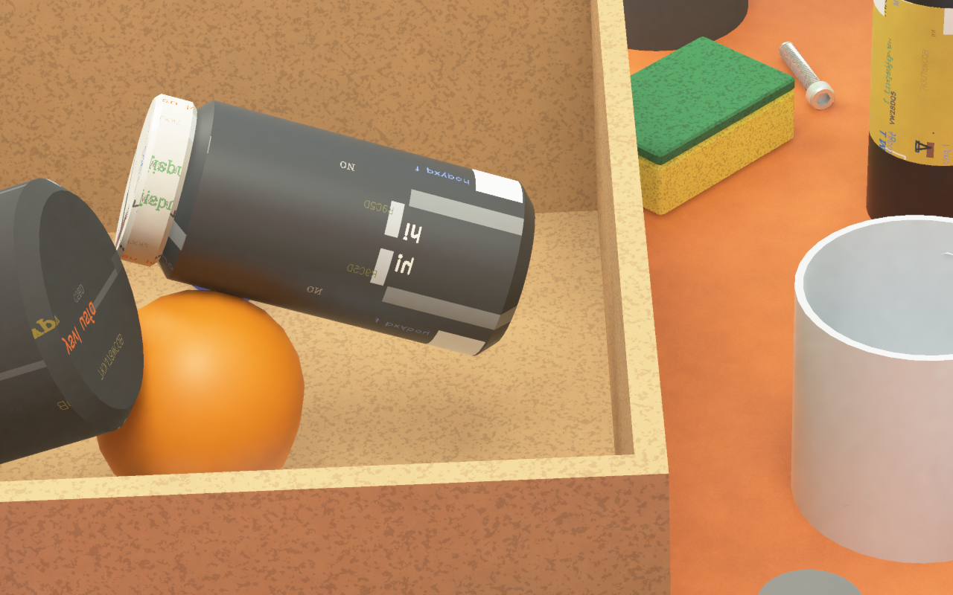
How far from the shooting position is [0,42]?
112.7cm

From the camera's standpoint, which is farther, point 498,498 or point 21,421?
point 21,421

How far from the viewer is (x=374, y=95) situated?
1.143 m

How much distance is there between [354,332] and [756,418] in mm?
173

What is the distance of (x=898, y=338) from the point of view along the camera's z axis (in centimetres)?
103.0

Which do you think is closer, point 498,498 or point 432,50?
point 498,498

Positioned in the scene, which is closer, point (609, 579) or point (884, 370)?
point (609, 579)

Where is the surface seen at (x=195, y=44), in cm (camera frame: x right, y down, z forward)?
(-11.8, -10.6, 112.8)

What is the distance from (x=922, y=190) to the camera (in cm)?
113.3

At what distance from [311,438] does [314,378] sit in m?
0.039

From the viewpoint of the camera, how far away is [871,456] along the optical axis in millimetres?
958

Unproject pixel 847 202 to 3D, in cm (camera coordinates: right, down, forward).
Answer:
(16.3, -4.2, 117.7)

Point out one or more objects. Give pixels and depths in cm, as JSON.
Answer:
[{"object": "bolt", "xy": [808, 78], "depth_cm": 124.7}]

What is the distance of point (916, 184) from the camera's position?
1132mm

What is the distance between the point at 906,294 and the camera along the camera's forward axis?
1018 millimetres

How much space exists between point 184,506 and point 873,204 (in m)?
0.477

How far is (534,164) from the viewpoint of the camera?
1163 mm

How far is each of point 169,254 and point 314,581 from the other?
18.9 cm
